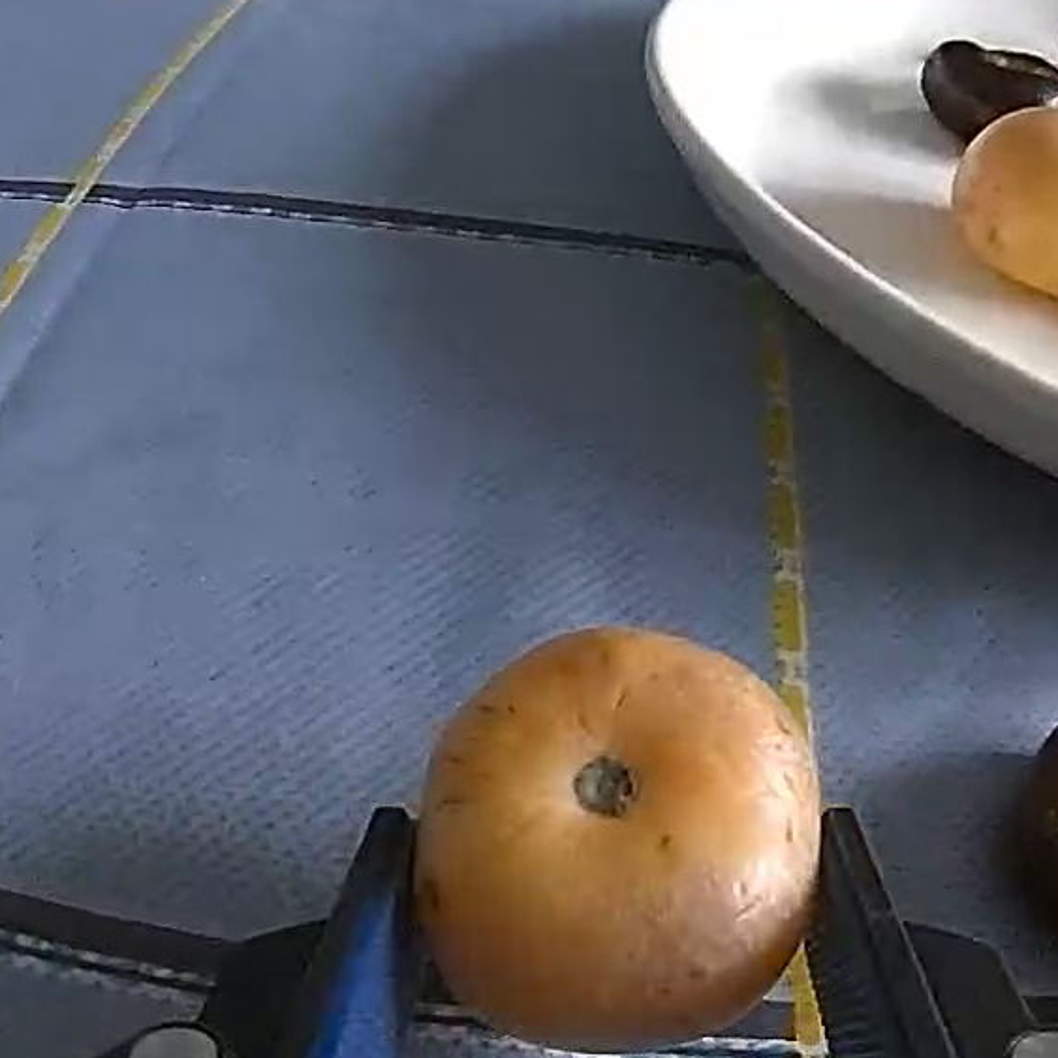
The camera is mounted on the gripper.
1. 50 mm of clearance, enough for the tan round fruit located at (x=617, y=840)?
yes
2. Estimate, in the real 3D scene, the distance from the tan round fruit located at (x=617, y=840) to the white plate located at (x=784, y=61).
approximately 241 mm
